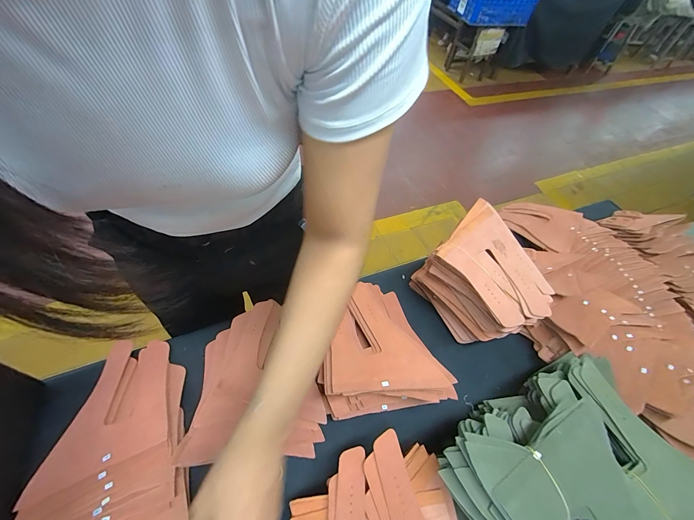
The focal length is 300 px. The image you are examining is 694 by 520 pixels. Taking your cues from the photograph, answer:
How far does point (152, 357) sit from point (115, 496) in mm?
162

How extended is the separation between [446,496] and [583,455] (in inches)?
5.63

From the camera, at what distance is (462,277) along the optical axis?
0.448m

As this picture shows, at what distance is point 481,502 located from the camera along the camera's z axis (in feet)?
0.886

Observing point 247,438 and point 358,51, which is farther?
point 247,438

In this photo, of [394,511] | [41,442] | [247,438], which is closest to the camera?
[247,438]

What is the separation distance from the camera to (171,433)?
1.223 ft

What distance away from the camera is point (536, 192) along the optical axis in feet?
6.684

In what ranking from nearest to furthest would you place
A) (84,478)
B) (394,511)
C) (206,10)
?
(206,10), (394,511), (84,478)

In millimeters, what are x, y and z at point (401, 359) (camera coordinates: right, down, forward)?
(74, 136, 408)

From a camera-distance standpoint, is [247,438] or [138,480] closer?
[247,438]

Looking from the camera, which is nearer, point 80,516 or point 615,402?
point 80,516

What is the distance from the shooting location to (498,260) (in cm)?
44.4

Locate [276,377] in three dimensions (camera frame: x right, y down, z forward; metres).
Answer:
(-0.065, 0.108, 0.276)

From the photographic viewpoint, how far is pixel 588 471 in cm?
28.8

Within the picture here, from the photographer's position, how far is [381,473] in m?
0.323

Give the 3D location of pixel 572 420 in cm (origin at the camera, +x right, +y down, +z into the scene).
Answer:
(23.8, 16.8, 31.6)

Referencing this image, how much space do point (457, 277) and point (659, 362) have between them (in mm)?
308

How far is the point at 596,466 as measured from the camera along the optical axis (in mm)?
291

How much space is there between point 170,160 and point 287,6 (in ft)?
0.401

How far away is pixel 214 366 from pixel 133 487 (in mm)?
147

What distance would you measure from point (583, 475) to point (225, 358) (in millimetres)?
435

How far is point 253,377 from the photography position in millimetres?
421
